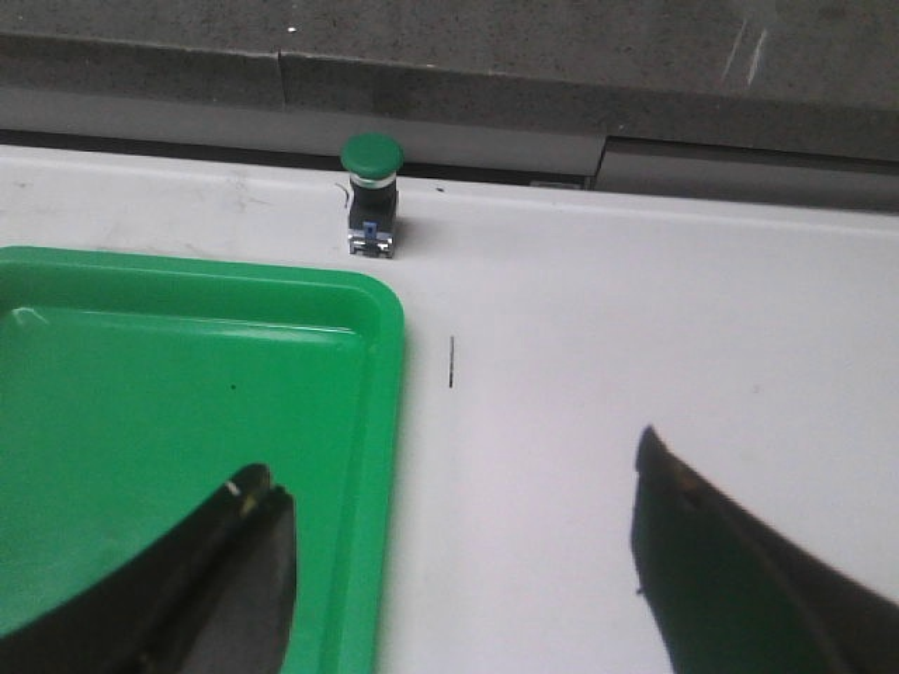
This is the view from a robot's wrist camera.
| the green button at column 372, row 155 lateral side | Left. |
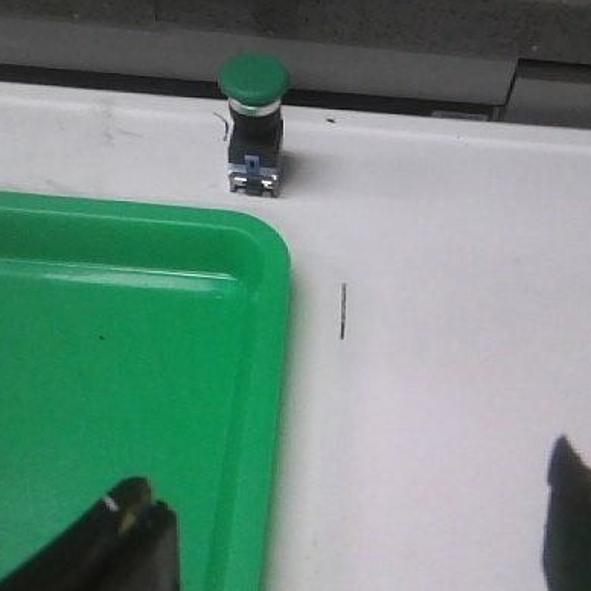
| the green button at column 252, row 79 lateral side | Left. |
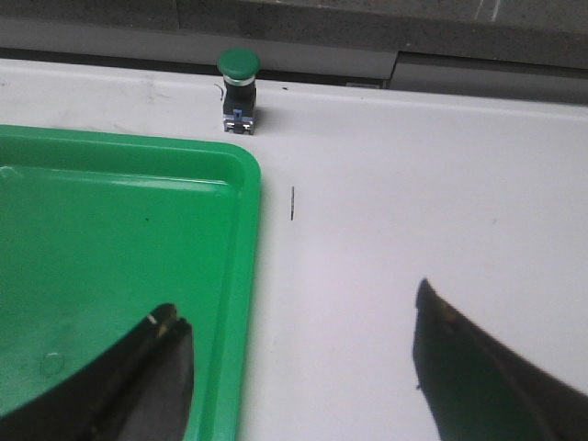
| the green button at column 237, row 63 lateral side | Left. |
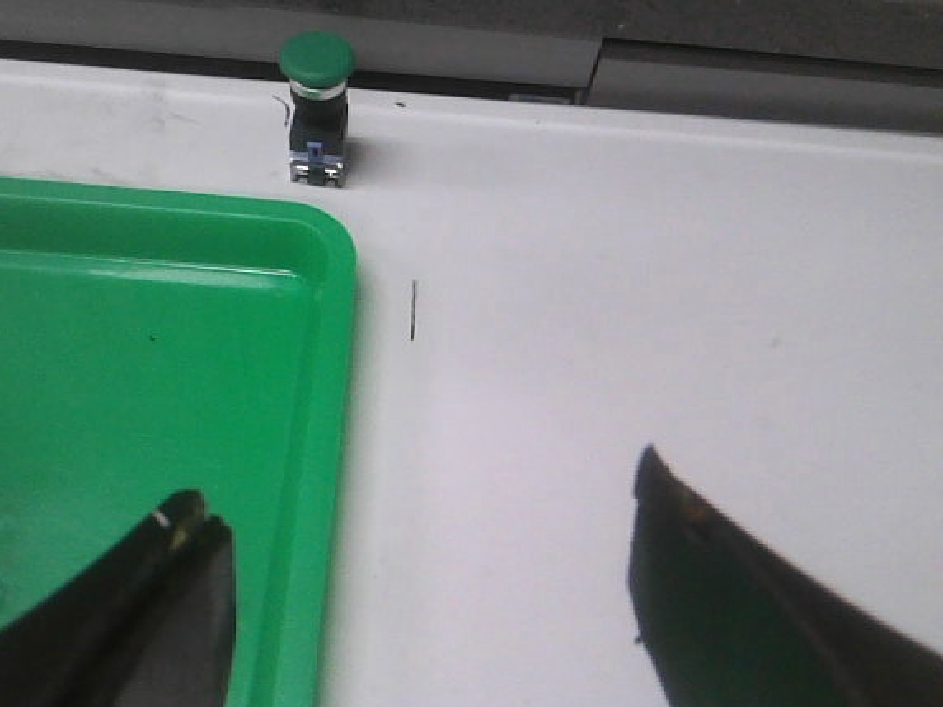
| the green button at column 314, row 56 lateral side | Left. |
